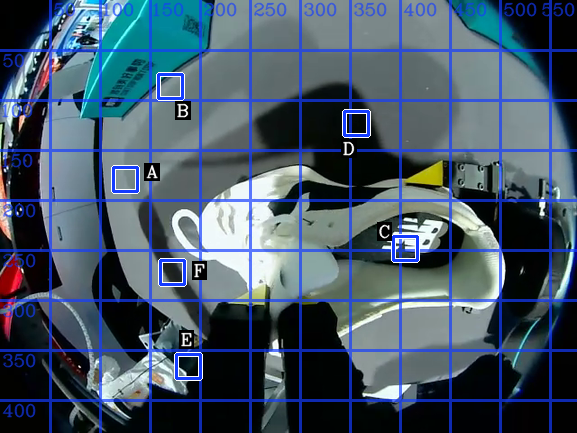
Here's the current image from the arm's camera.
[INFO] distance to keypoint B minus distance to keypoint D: 80 mm
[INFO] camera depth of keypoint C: 137 mm
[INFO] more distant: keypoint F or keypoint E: keypoint E
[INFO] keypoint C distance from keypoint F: 430 mm
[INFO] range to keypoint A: 377 mm
